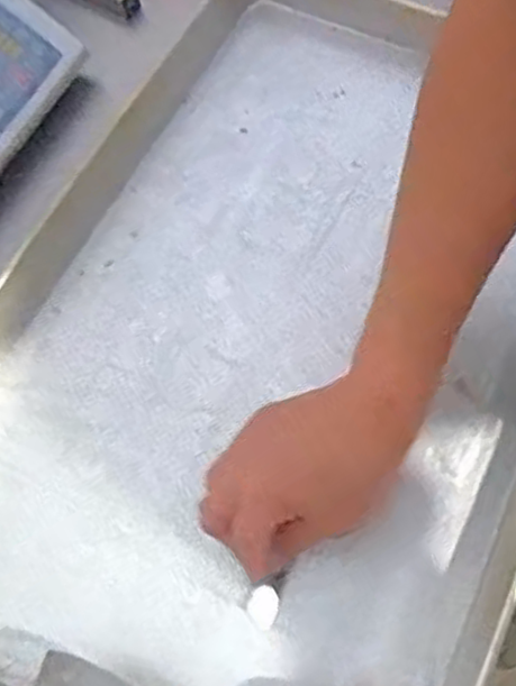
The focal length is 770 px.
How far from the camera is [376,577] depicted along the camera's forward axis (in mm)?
511

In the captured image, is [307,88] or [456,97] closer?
[456,97]

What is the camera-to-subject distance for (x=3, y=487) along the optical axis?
0.563 m

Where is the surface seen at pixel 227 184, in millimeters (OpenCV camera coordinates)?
(-22, -132, 630)

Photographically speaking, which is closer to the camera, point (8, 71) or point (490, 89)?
point (490, 89)

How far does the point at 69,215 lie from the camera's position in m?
0.607

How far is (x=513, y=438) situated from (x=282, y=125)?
324 millimetres

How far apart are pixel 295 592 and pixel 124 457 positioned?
150 millimetres

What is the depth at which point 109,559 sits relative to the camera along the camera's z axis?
53.8 cm

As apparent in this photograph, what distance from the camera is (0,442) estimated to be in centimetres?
57.3

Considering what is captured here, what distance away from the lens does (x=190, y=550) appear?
1.756ft

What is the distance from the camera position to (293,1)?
688mm

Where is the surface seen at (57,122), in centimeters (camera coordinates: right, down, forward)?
(-16.4, -18.8, 66.1)

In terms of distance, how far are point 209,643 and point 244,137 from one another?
38.9 centimetres

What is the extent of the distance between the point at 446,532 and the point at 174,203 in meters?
0.327

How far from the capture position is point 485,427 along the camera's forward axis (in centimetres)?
53.4

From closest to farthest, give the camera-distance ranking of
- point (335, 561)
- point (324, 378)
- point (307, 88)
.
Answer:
point (335, 561), point (324, 378), point (307, 88)

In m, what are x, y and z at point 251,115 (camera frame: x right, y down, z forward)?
(-0.004, -0.199, 0.655)

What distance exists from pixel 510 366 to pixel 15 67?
1.493ft

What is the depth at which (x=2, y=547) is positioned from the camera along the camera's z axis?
0.547m

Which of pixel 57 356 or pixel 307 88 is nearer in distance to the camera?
pixel 57 356

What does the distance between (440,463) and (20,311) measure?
12.95 inches

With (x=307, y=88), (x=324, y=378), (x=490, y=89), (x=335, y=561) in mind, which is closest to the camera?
(x=490, y=89)
